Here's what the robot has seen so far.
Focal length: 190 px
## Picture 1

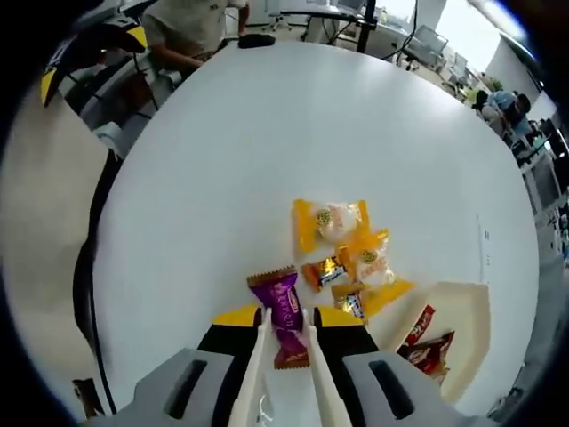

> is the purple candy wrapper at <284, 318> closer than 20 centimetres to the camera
yes
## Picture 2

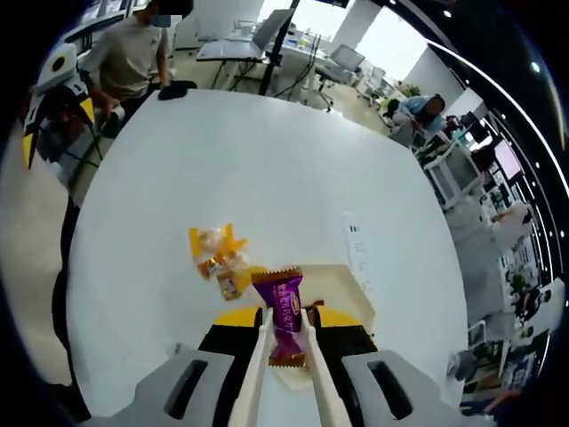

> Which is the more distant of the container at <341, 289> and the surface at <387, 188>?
surface at <387, 188>
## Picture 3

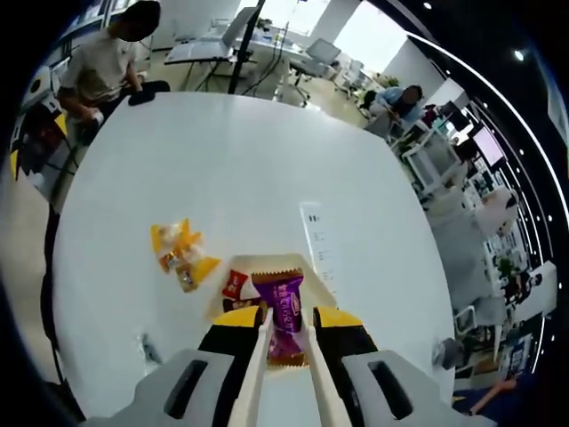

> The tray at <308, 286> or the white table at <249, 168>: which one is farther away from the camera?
white table
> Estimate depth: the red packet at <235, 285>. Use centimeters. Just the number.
26.6
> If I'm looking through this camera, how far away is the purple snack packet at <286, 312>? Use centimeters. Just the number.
12.1
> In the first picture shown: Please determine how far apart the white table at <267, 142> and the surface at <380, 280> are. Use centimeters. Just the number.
18.7
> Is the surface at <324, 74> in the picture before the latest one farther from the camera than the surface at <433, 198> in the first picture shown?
yes
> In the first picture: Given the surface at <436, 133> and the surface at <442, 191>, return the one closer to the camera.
surface at <442, 191>
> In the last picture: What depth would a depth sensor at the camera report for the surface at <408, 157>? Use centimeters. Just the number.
148.7
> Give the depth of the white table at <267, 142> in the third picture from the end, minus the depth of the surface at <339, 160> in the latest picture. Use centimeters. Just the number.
-34.9
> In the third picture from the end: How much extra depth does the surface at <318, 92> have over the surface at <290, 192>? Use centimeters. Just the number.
6.3
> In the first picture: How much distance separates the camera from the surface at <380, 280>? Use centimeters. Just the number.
14.0
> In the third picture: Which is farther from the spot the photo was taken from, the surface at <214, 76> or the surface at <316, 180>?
surface at <214, 76>
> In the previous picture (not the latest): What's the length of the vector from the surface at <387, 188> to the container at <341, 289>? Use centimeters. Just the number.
37.1
